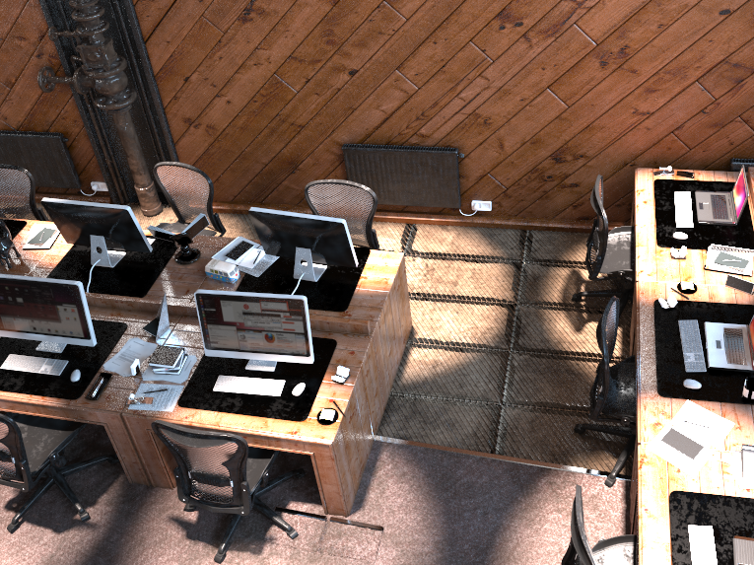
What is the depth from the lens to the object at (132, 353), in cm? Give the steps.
Edge pixels: (102, 370), (156, 345)
Physical span across the line of sight ≈ 39.0 cm
Apparent span = sqrt((156 - 102)^2 + (370 - 345)^2) = 60 px
Focal length ≈ 870 px
Depth = focal length * physical span / apparent span = 870 * 39.0 / 60 = 565.5 cm
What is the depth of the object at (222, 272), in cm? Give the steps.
Edge pixels: (205, 267), (239, 274)
Physical span across the line of sight ≈ 25.6 cm
Apparent span = sqrt((239 - 205)^2 + (274 - 267)^2) = 35 px
Depth = focal length * physical span / apparent span = 870 * 25.6 / 35 = 636.3 cm
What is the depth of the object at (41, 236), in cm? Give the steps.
Edge pixels: (23, 248), (58, 231)
Physical span across the line of sight ≈ 31.1 cm
Apparent span = sqrt((58 - 23)^2 + (248 - 231)^2) = 39 px
Depth = focal length * physical span / apparent span = 870 * 31.1 / 39 = 693.8 cm
